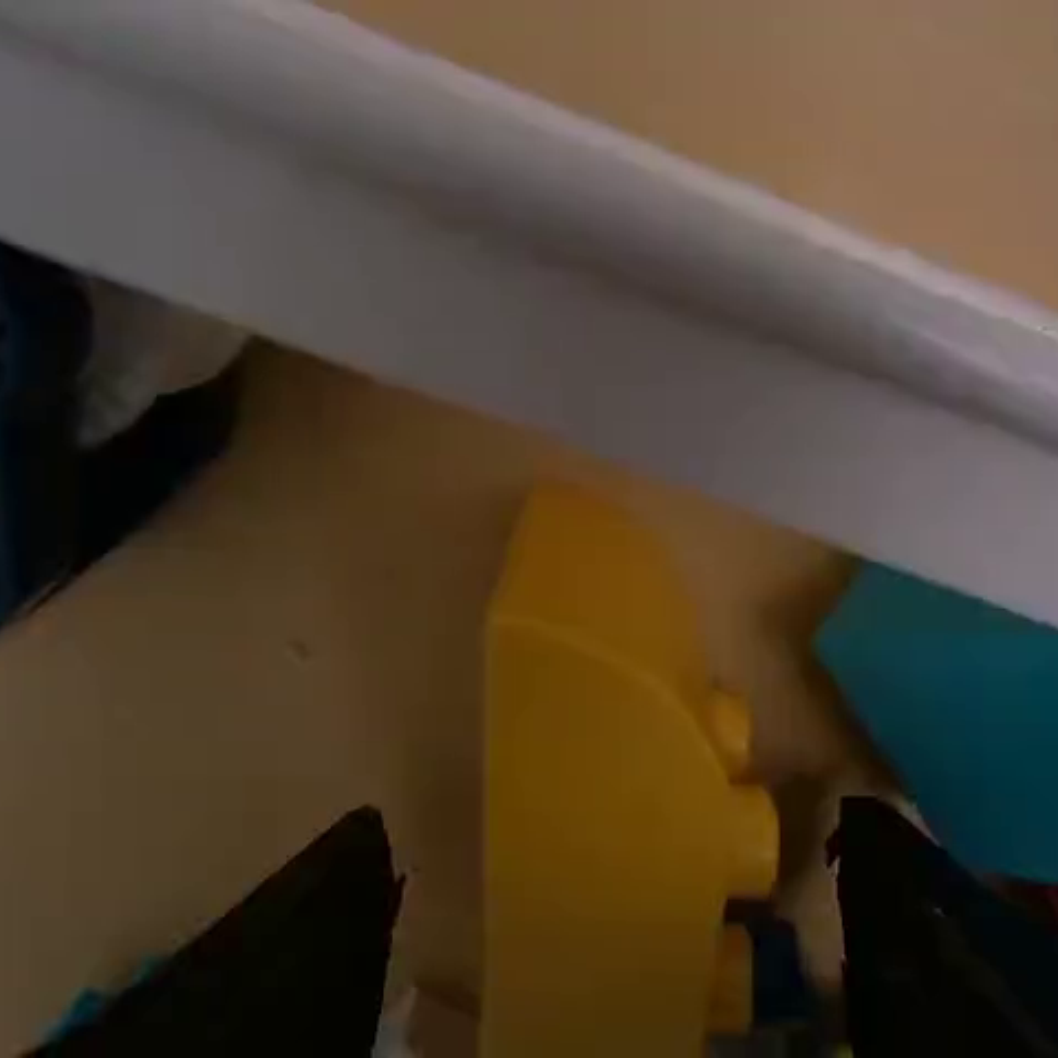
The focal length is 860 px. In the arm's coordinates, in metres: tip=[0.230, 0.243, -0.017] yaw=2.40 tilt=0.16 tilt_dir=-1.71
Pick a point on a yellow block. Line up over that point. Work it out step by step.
Yellow block: at (585, 816)
Where the gripper would land: (618, 849)
Offset right in the picture ≈ 0.000 m
Offset up in the picture ≈ 0.021 m
Picture right, in the arm's axes = (cos(yaw), sin(yaw)) = (cos(2.40), sin(2.40)) = (-0.737, 0.675)
Picture up, in the arm's axes = (-sin(yaw), cos(yaw)) = (-0.675, -0.737)
Move = offset right × picture right + offset up × picture up = 0.000 × (-0.737, 0.675) + 0.021 × (-0.675, -0.737) = (-0.014, -0.015) m
Goal = tip + move = (0.230, 0.243) + (-0.014, -0.015) = (0.216, 0.228) m
Distance to move = √((-0.014)² + (-0.015)²) = 0.021 m
Lined up before the move (within 0.02 m)? 0.021 ≥ 0.02, so no
